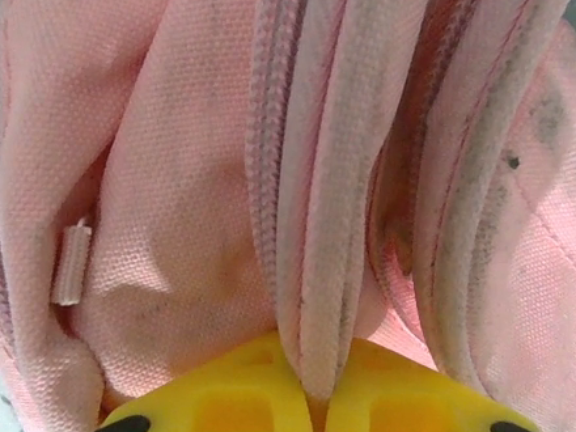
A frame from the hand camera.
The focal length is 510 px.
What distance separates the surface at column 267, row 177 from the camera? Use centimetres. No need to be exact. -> 6
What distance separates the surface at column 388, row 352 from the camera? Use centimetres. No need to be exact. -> 8
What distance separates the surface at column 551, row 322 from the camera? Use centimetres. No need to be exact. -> 9
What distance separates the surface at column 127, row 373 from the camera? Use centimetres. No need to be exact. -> 8
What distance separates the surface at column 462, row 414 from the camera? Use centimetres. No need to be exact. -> 6
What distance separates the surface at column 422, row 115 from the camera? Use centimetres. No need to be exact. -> 7
